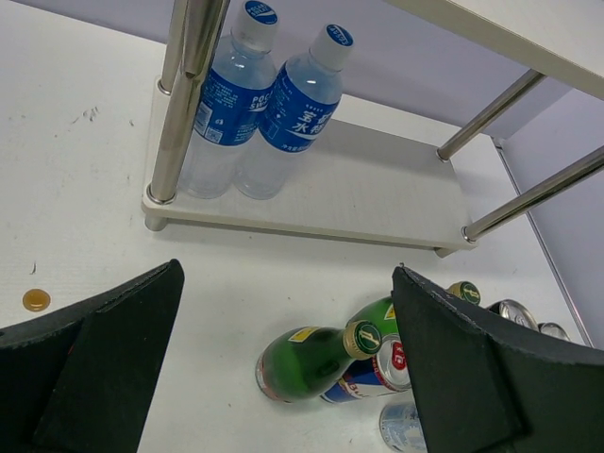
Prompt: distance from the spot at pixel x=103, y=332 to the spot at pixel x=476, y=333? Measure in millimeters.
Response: approximately 90 millimeters

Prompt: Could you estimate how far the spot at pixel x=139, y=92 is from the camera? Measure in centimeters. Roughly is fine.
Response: approximately 52 centimeters

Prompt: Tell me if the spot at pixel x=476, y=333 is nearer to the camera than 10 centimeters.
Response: yes

